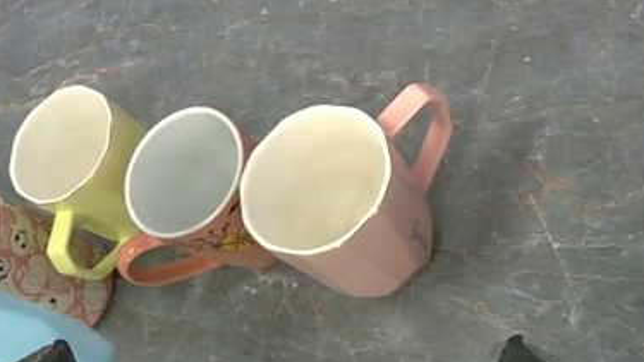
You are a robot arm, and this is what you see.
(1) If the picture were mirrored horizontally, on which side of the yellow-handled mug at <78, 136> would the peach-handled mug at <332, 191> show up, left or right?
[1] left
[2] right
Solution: [1]
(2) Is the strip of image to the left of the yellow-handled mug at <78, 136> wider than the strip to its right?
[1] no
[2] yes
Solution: [1]
